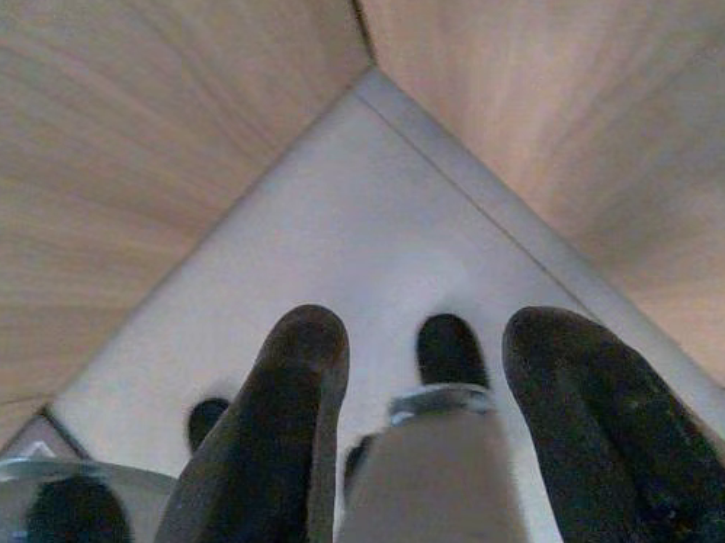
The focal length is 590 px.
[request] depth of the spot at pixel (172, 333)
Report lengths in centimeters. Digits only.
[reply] 67.4
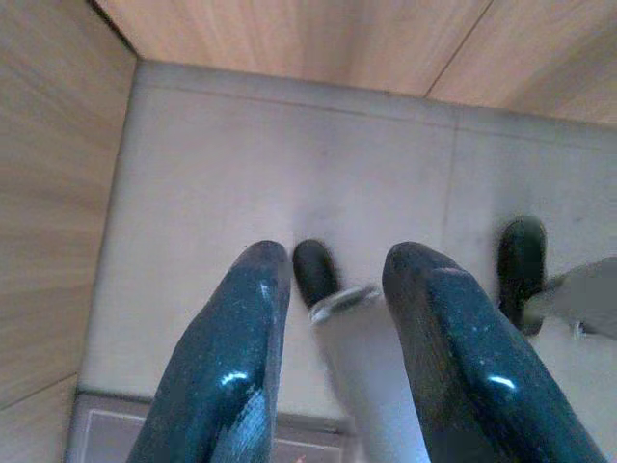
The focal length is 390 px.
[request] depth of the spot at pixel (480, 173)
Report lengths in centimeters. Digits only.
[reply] 67.9
